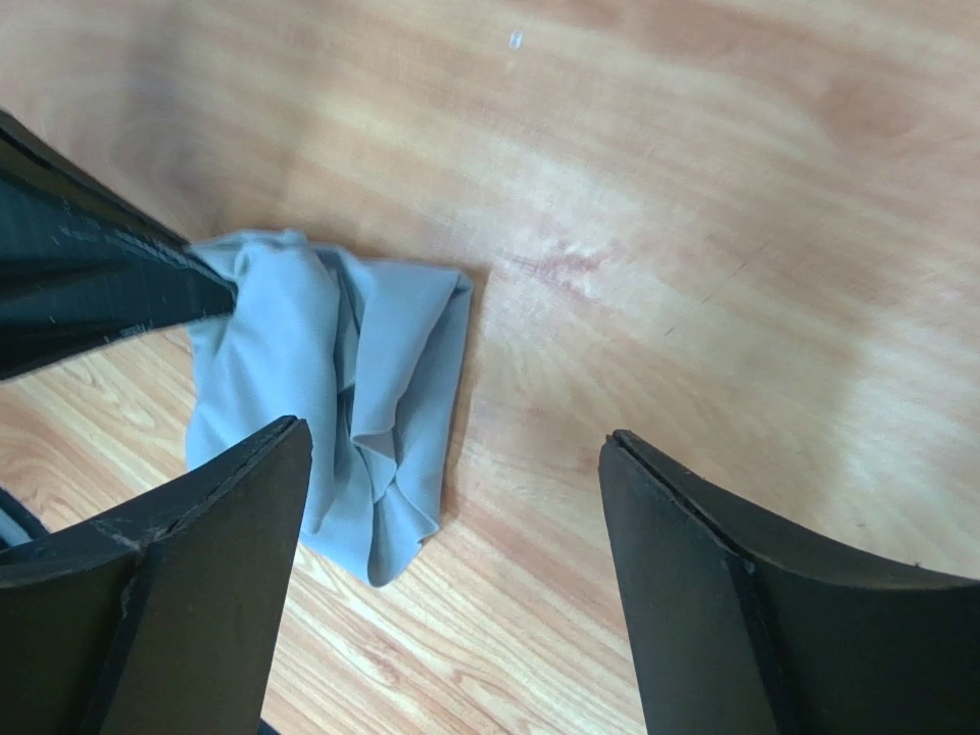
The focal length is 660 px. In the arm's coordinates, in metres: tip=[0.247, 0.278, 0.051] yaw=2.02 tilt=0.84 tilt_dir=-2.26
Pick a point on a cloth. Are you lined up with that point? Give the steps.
Cloth: at (346, 384)
Spot straight below the gripper: (515, 407)
Error right in the image ≈ -0.049 m
Error up in the image ≈ 0.006 m
Image right, in the arm's axes = (cos(yaw), sin(yaw)) = (cos(2.02), sin(2.02)) = (-0.434, 0.901)
Image up, in the arm's axes = (-sin(yaw), cos(yaw)) = (-0.901, -0.434)
Move = error right × image right + error up × image up = -0.049 × (-0.434, 0.901) + 0.006 × (-0.901, -0.434) = (0.016, -0.047) m
Goal = tip + move = (0.247, 0.278) + (0.016, -0.047) = (0.263, 0.231) m
Distance to move = √(0.016² + (-0.047)²) = 0.050 m
Lined up (within 0.02 m)? 0.050 ≥ 0.02, so no
